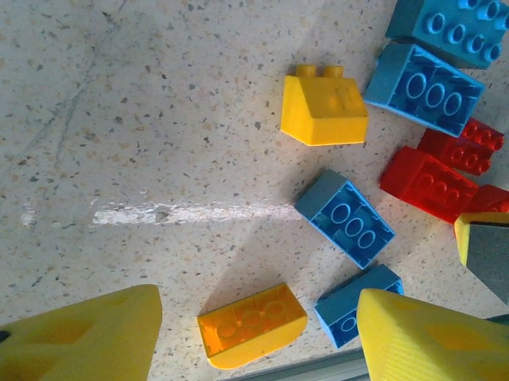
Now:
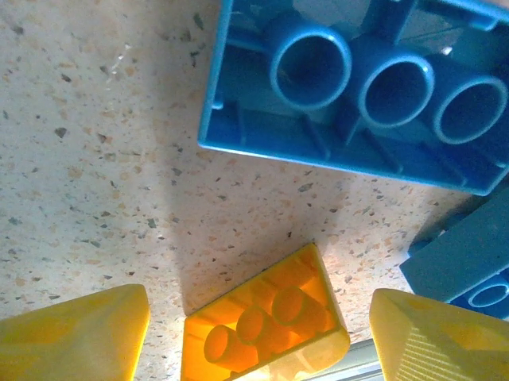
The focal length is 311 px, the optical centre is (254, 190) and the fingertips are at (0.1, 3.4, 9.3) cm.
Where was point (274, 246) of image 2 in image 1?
[270, 279]
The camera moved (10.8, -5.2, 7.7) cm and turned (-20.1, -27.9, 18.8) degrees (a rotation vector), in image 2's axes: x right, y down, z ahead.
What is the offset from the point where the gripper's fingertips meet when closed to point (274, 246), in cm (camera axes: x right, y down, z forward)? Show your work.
In image 1: (270, 279)
Lens distortion: small
With the camera's turn undone = (270, 279) rotated by (20.1, 27.9, -18.8) degrees = (449, 134)
Disparity in x = 449 - 274 = 175 px
Pixels from centre = 449 - 254 = 195 px
Depth = (focal length · move right - pixels from centre · move ahead) / disparity = (311 · 10.8 - 195 · 7.7) / 175 = (3358.8 - 1501.5) / 175 = 1857.3 / 175 = 10.6 cm
Right of the camera = (x - centre x) · depth / focal length = (274 - 254) · 10.6 / 311 = 0.7 cm
Down from the camera = (y - centre y) · depth / focal length = (246 - 190) · 10.6 / 311 = 1.9 cm
From the fingertips = (right, down, depth) - fingertips = (0.7, 1.9, 10.6) - (0.1, 3.4, 9.3) = (0.6, -1.5, 1.3) cm
Would closing now pinch that exact spot? no
